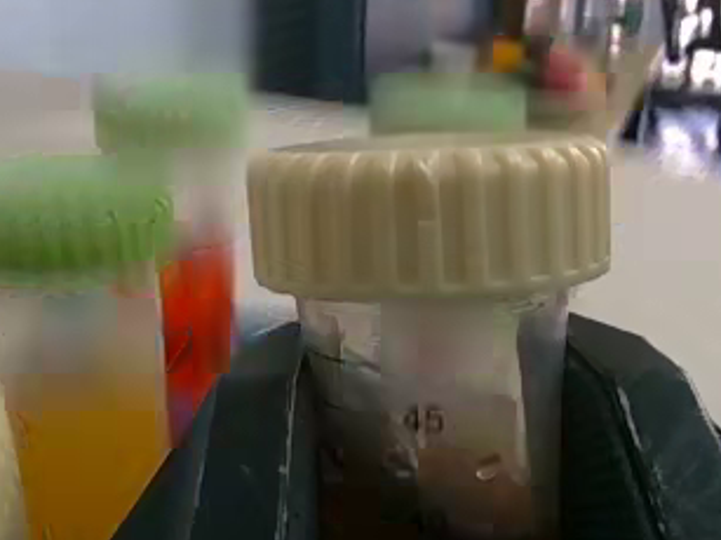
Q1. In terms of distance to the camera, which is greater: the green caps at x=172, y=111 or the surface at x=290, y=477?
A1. The green caps at x=172, y=111.

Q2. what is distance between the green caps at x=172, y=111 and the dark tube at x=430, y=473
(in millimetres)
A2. 144 millimetres.

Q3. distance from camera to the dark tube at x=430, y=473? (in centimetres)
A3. 7.9 centimetres.

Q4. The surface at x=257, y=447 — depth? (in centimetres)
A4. 7.1 centimetres.

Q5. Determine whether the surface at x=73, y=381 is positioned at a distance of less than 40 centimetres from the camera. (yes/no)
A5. Yes.

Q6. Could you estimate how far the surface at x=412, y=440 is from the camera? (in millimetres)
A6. 78 millimetres.

